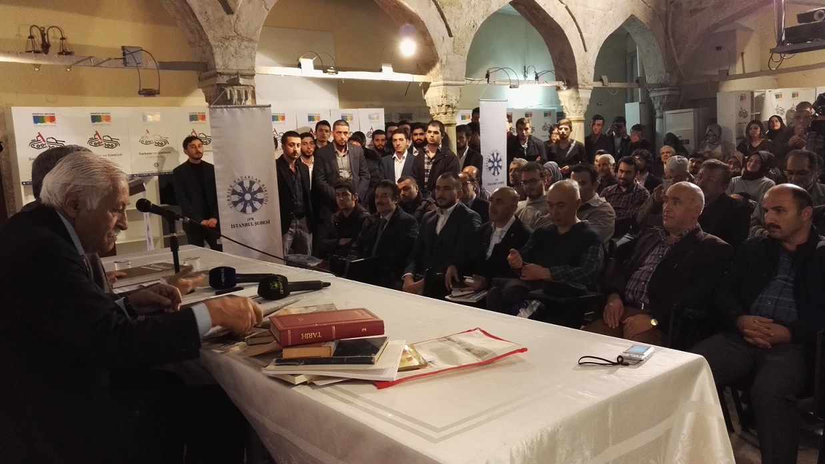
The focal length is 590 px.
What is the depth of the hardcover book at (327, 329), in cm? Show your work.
Edge pixels: (270, 331), (384, 322)
True span across the view ≈ 27.3 cm
Span in pixels = √((384 - 270)² + (331 - 322)²) = 114 px
Depth = focal length · true span / span in pixels = 590 · 27.3 / 114 = 141.3 cm
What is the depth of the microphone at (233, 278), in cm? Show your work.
Edge pixels: (208, 274), (274, 274)
True span across the view ≈ 28.8 cm
Span in pixels = 274 - 208 = 66 px
Depth = focal length · true span / span in pixels = 590 · 28.8 / 66 = 257.5 cm
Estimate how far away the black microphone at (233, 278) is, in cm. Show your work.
Edge pixels: (208, 279), (274, 274)
True span across the view ≈ 28.9 cm
Span in pixels = √((274 - 208)² + (279 - 274)²) = 66 px
Depth = focal length · true span / span in pixels = 590 · 28.9 / 66 = 258.3 cm
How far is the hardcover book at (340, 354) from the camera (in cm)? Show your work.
Edge pixels: (281, 353), (382, 351)
True span across the view ≈ 24.3 cm
Span in pixels = √((382 - 281)² + (353 - 351)²) = 101 px
Depth = focal length · true span / span in pixels = 590 · 24.3 / 101 = 142.0 cm
